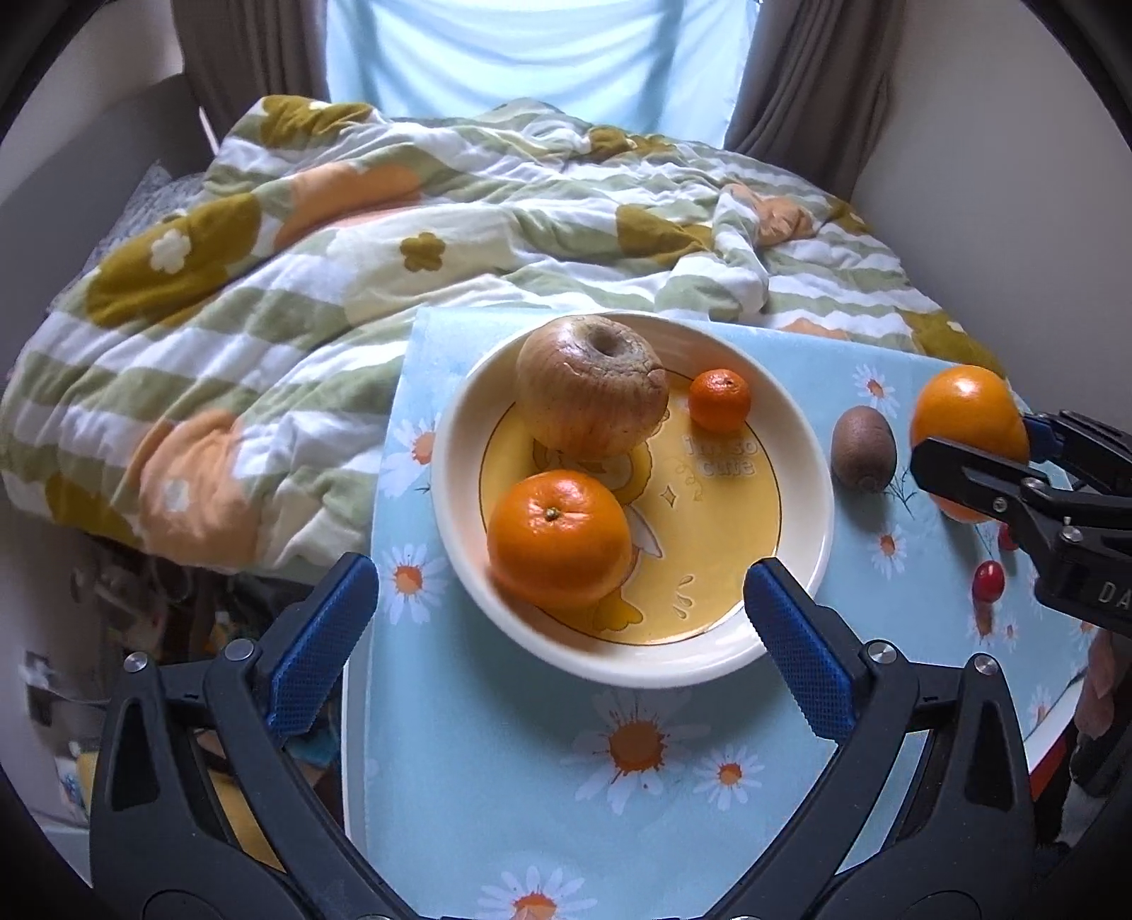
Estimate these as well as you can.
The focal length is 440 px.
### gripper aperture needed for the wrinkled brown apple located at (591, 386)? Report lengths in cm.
Roughly 6.7 cm.

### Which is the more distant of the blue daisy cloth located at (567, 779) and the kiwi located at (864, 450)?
Looks like the kiwi.

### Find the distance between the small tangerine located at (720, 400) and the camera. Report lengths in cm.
Roughly 21.9 cm.

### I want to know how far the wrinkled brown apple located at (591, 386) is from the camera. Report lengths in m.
I'd estimate 0.173 m.

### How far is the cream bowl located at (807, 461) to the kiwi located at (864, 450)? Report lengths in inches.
Straight line: 2.0 in.

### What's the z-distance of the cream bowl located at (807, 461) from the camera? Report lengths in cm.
Estimated at 20.8 cm.

